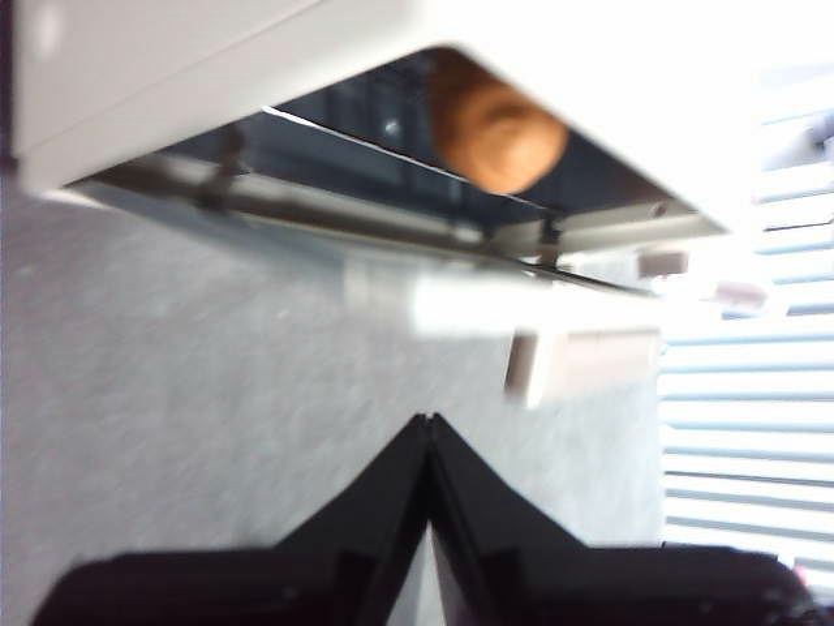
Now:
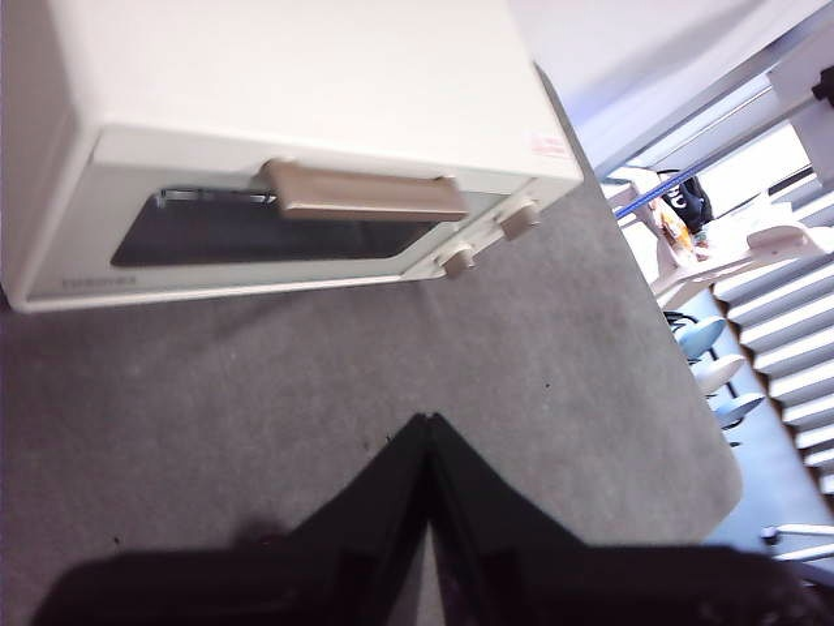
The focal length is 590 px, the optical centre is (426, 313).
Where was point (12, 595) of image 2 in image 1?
out of view
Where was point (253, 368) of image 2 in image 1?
[299, 336]
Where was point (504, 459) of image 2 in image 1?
hidden
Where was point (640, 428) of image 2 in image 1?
[612, 471]
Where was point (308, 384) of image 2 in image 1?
[351, 369]
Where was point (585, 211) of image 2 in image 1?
hidden
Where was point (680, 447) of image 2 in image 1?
[634, 496]
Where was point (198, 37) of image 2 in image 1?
out of view
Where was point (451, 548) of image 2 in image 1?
on the gripper
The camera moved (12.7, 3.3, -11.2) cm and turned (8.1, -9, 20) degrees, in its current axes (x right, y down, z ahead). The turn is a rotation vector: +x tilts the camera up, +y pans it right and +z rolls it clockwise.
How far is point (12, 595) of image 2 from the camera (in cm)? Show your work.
In image 1: out of view, so can't triangulate
Estimated depth ≈ 30.6 cm
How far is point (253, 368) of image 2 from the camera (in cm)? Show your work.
In image 1: (299, 336)
Lens distortion: small
With the camera's turn undone = (299, 336) rotated by (-8.1, 9, -20) degrees = (420, 444)
Shift in x = 420 − 253 = 167 px
Pixels from centre = 420 − 426 = -6 px
Depth = (focal length × move right − pixels from centre × move ahead) ÷ shift = (590 × 12.7 − (-6) × (-11.2)) ÷ 167 = (7493 − 67.2) ÷ 167 = 7425.8 ÷ 167 = 44.5 cm
